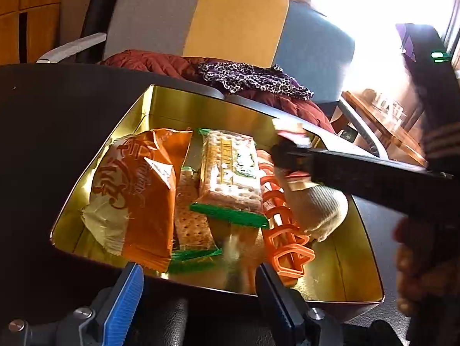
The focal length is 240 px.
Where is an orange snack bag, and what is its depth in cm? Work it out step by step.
Pixel: (142, 192)
Opposite edges: (123, 257), (144, 131)
Span in the image = √((144 − 123)² + (257 − 131)²) = 128 px
Real span ≈ 9.2 cm
Depth = focal length × real span / span in the image = 240 × 9.2 / 128 = 17.2 cm
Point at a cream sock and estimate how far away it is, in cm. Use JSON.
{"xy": [320, 207], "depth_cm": 16.9}
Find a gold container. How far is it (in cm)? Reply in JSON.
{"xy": [339, 273], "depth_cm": 22.4}
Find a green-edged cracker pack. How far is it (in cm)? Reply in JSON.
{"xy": [229, 176], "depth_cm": 18.8}
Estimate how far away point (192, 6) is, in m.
0.749
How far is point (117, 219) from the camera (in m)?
0.164
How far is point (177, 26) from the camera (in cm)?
80.4
